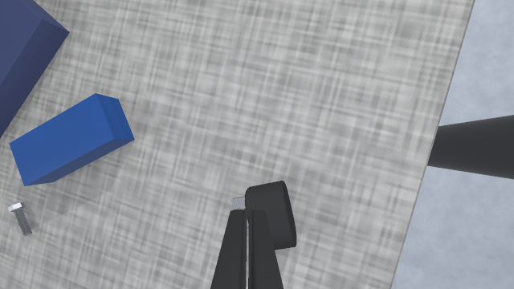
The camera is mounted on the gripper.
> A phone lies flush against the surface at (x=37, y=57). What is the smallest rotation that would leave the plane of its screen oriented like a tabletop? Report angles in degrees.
90
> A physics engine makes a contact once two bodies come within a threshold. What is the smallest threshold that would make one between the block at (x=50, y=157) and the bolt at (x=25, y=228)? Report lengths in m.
0.04
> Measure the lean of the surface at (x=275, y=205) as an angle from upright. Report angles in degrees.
79
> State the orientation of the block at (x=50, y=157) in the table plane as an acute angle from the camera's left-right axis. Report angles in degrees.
25
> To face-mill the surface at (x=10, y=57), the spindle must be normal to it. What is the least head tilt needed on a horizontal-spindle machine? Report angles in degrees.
89
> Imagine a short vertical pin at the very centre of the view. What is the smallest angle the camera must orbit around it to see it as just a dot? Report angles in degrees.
11
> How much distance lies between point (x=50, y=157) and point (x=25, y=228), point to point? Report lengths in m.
0.08
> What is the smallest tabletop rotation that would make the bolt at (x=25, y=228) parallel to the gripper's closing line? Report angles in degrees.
60
